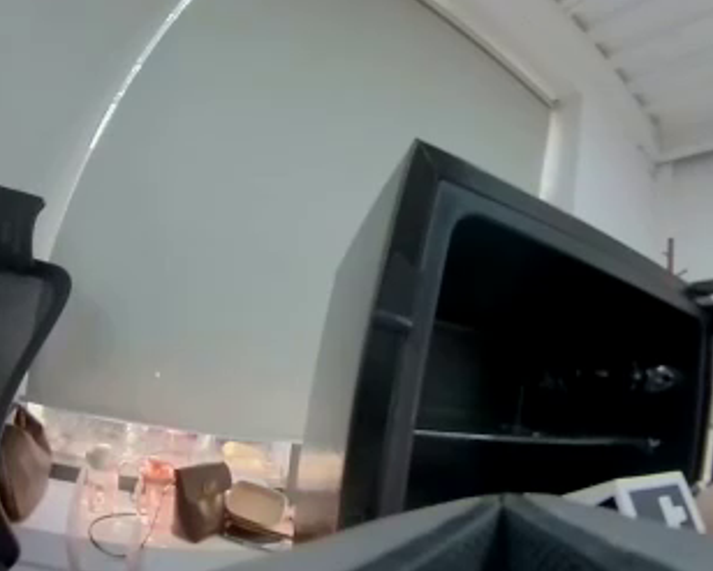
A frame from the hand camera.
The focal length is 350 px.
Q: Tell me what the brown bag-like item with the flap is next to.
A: It is next to a shallow tan container.
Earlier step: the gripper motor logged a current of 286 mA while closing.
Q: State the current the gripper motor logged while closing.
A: The gripper motor logged 286 mA while closing.
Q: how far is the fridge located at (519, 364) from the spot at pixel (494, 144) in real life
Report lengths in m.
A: 1.41 metres.
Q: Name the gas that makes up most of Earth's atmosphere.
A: Nitrogen makes up most of Earth's atmosphere.
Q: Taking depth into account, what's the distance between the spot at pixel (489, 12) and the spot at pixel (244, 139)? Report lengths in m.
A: 1.34 metres.
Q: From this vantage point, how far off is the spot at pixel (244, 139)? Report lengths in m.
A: 1.17 metres.
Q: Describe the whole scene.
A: The camera is tilted, looking at a boxy appliance with a dark, open interior and a shelf inside. Behind it, a large pale blind covers most of the background, with clear and brown items on a white surface below it. Part of a black mesh chair is at the left, and dark gripper parts show along the bottom edge.
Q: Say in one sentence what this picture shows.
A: A tilted, wide-angle view shows an open, dark-lined appliance like a small fridge in front of a pale blind, with assorted items on a white surface behind it.
